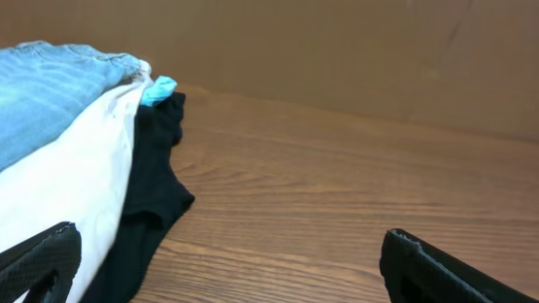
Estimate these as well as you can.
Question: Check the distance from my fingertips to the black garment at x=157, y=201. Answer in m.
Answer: 0.22m.

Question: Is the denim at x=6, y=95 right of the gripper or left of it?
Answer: Left.

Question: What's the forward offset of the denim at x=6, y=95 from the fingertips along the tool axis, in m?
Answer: 0.26m.

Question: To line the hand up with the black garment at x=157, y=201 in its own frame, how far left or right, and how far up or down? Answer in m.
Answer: Left 0.07m; down 0.12m.

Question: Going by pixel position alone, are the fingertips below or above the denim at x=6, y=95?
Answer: Below.

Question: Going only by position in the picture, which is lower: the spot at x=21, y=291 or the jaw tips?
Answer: The spot at x=21, y=291.

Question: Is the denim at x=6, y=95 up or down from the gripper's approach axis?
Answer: Down.

